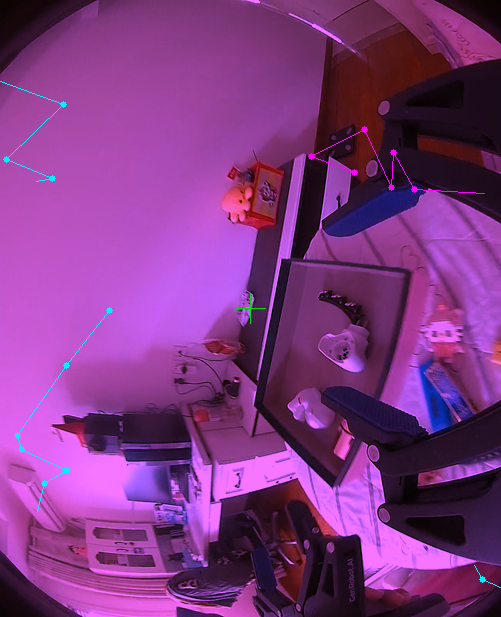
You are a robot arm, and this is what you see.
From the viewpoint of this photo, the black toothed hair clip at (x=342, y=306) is 325 mm away.
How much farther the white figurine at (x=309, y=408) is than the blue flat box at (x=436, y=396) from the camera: 137 mm.
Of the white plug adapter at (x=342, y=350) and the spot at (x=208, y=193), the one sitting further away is the spot at (x=208, y=193).
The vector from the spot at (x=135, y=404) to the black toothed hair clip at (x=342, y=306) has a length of 1378 mm.
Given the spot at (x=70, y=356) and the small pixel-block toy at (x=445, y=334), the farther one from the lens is the spot at (x=70, y=356).
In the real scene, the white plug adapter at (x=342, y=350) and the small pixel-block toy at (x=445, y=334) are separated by 133 mm, point to point.
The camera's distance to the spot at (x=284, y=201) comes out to 1109 mm.
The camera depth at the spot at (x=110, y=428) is 956 mm.
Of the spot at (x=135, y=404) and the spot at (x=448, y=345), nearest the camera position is the spot at (x=448, y=345).
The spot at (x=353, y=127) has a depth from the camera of 1149 mm.
